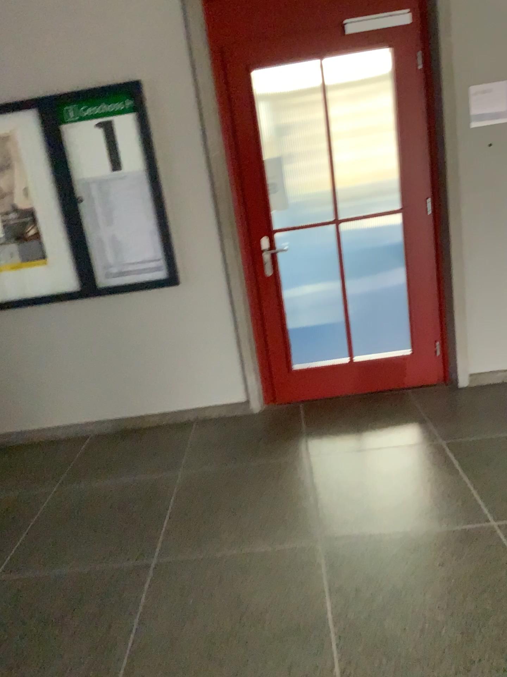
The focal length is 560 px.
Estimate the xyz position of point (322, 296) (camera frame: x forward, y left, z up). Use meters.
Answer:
(3.40, -0.42, 0.21)

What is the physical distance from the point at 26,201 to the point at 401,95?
2.21m

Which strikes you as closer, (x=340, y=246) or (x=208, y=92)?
(x=208, y=92)

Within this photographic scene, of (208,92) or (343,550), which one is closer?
(343,550)

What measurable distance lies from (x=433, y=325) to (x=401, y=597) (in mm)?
1894

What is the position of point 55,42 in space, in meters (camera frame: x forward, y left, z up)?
(3.03, 1.06, 1.56)

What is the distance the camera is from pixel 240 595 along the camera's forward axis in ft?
6.61

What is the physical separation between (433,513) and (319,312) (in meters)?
1.46

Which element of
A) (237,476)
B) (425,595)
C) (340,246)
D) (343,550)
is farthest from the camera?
(340,246)

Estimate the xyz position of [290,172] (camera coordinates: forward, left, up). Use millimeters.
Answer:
(3238, -220, 916)

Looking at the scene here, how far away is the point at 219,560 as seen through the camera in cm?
221

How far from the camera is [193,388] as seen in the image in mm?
3537

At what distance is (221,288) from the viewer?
337cm

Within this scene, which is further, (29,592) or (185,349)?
(185,349)

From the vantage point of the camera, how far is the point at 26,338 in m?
3.50

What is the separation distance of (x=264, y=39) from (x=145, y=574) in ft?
8.91

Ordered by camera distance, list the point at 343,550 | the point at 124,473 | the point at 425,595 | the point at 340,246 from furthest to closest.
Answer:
1. the point at 340,246
2. the point at 124,473
3. the point at 343,550
4. the point at 425,595

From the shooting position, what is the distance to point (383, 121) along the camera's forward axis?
10.3 feet

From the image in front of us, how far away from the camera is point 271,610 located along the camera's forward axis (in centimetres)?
192

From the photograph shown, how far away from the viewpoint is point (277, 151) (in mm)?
3203

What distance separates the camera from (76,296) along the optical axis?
11.2 ft

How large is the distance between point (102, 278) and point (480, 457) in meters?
2.29

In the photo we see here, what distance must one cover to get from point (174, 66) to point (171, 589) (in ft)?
8.48
